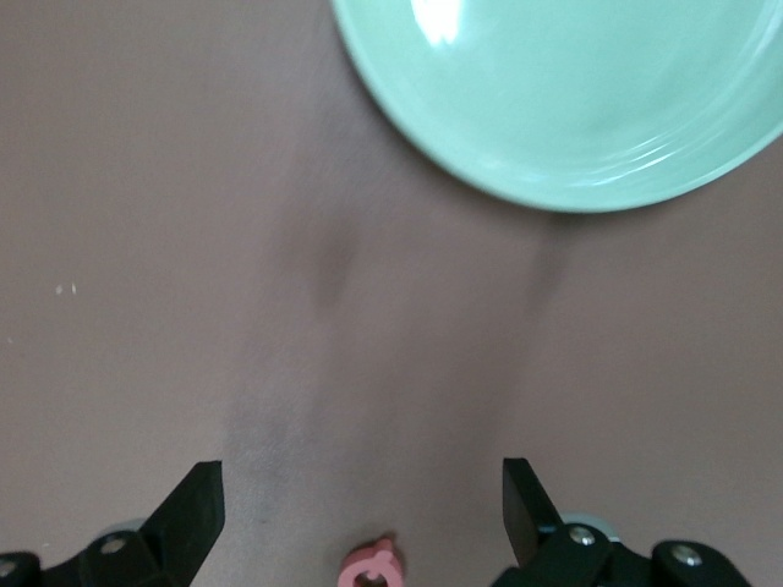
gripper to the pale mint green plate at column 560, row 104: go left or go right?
Right, I think.
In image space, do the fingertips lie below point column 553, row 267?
Yes.
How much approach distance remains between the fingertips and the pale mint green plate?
Something like 1.8 inches.
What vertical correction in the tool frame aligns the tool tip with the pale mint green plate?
Just 5.3 inches up.
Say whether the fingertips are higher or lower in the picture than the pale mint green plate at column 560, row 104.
The fingertips are lower in the picture.
